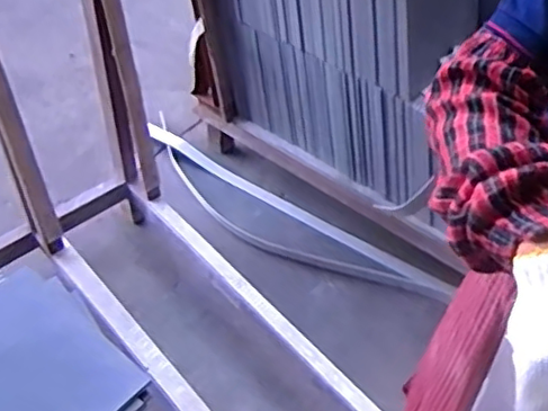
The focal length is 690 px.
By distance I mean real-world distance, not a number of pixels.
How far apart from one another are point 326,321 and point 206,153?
26.45 inches

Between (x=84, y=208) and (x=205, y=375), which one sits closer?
(x=205, y=375)

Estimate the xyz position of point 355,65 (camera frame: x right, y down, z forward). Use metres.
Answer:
(0.184, -0.318, 1.541)

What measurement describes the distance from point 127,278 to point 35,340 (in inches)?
30.37

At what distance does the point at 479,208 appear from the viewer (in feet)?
1.59

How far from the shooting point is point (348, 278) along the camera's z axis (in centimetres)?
176.6

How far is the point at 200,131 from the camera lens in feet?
7.22

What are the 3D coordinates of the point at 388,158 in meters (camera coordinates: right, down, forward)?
(0.275, -0.114, 1.640)

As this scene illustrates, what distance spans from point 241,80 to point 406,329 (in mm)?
766

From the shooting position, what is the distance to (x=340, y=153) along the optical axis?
1.71 m

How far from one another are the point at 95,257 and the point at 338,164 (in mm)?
676

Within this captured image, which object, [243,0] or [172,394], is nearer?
[172,394]

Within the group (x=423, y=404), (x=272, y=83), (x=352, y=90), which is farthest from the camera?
(x=272, y=83)

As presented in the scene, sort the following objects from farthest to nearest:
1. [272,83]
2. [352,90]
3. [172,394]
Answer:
1. [272,83]
2. [352,90]
3. [172,394]

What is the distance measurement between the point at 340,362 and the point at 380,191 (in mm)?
427

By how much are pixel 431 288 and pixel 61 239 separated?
2.975 ft

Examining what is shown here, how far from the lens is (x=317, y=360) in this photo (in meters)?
1.46

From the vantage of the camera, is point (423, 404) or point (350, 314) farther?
point (350, 314)

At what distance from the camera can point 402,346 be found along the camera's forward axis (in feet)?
5.61

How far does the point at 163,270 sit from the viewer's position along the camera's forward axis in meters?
1.79

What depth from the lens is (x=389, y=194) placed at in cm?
168.0

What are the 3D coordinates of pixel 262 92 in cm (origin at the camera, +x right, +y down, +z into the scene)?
(-3.0, -30.0, 181.3)

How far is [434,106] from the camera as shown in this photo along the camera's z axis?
60.3cm
